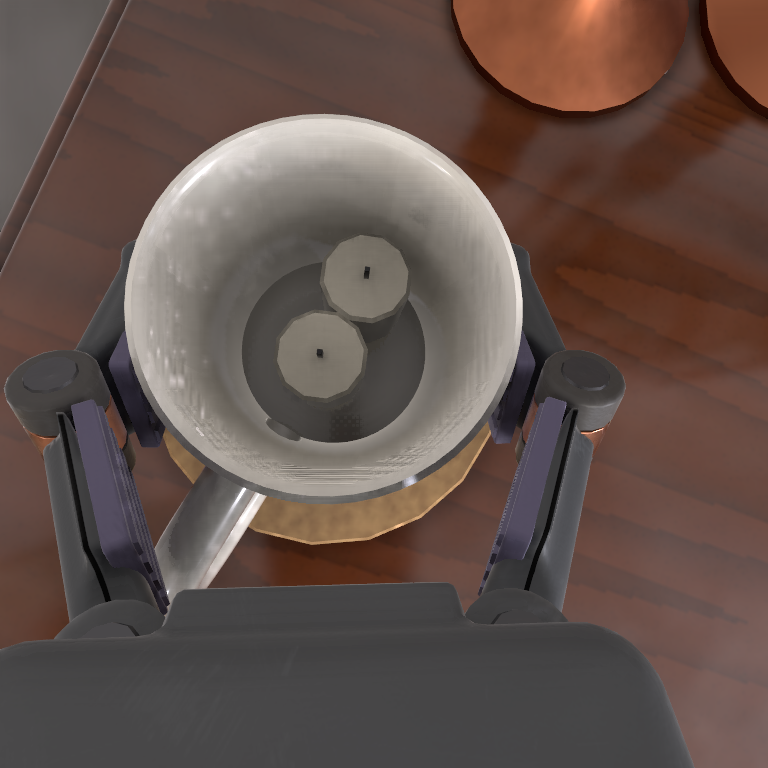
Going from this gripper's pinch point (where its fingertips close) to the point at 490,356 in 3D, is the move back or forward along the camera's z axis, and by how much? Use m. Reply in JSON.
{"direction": "back", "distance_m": 0.026}

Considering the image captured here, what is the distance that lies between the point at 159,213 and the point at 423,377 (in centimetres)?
8.4

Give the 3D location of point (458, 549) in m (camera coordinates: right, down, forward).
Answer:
(0.024, 0.053, 0.179)

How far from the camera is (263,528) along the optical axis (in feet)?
0.55

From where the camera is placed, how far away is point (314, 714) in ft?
0.16

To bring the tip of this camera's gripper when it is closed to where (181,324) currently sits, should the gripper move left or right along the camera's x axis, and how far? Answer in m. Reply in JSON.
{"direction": "left", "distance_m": 0.030}

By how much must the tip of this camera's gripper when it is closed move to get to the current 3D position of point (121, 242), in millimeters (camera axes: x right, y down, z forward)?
(-72, -26, 46)

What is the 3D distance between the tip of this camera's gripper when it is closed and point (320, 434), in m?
0.04

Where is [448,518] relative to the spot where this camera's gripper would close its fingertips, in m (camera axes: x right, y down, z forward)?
(0.033, 0.062, 0.045)

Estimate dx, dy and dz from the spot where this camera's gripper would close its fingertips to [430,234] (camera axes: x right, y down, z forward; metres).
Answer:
(0.023, -0.015, -0.008)

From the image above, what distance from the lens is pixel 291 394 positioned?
16.0 cm

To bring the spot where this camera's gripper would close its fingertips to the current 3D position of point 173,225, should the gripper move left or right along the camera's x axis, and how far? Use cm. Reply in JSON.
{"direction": "left", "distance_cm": 2.7}

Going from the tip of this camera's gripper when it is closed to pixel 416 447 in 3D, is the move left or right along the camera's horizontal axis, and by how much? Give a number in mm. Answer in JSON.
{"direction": "right", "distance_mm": 19}

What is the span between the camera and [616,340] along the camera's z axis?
0.19 m

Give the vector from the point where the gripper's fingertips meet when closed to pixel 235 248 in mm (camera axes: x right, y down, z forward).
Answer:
(-22, -13, -4)

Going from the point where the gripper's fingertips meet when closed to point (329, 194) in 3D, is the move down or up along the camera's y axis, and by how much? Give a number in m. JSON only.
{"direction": "up", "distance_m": 0.024}

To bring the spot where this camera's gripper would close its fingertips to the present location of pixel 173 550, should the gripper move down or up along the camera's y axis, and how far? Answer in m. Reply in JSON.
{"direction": "down", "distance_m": 0.049}

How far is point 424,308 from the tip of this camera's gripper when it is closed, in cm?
3.2

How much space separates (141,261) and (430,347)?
0.08 m

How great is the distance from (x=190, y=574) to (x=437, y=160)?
0.09 meters
